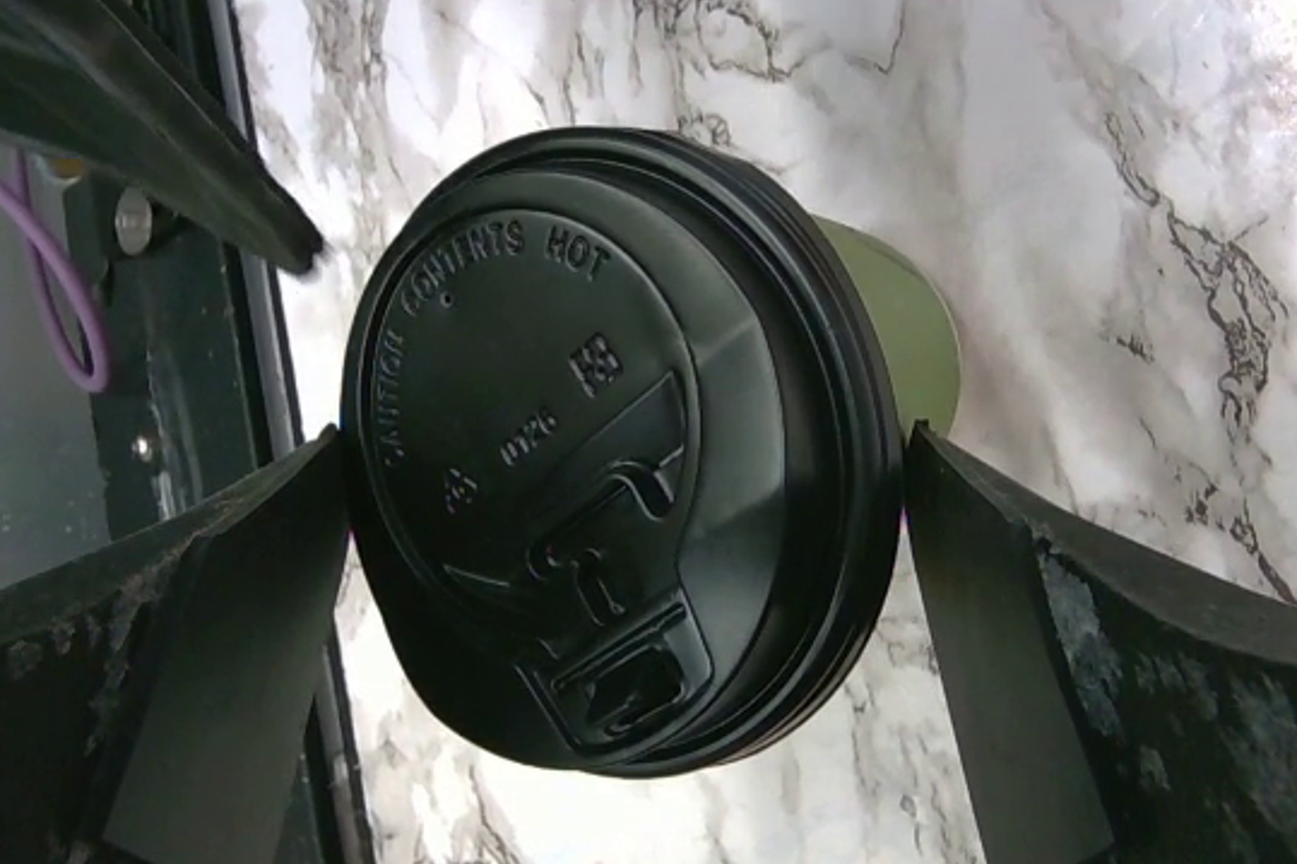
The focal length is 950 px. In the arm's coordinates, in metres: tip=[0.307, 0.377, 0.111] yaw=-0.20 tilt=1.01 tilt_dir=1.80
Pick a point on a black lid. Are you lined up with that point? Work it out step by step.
Black lid: pixel (622, 417)
Where the gripper would land if lowered vertically: (629, 462)
Gap right in the picture ~ 0.017 m
Gap up in the picture ~ 0.010 m
Picture right, in the arm's axes = (cos(yaw), sin(yaw)) = (cos(-0.20), sin(-0.20)) = (0.980, -0.199)
Picture up, in the arm's axes = (-sin(yaw), cos(yaw)) = (0.199, 0.980)
Move = gap right * picture right + gap up * picture up = 0.017 * (0.980, -0.199) + 0.010 * (0.199, 0.980) = (0.019, 0.006) m
Goal = tip + move = (0.307, 0.377) + (0.019, 0.006) = (0.326, 0.383) m
Distance to move = sqrt(0.019**2 + 0.006**2) = 0.01992 m
Lined up (within 0.02 m)? 0.01992 < 0.02, so yes
